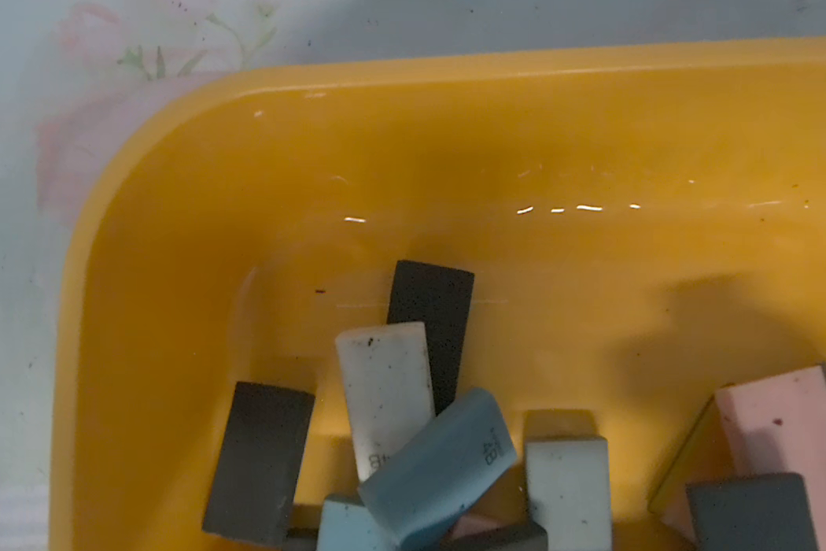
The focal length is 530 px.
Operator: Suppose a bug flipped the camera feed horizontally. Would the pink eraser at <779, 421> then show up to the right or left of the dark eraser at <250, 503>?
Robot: left
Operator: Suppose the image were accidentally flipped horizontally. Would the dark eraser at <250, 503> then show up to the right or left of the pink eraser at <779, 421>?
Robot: right
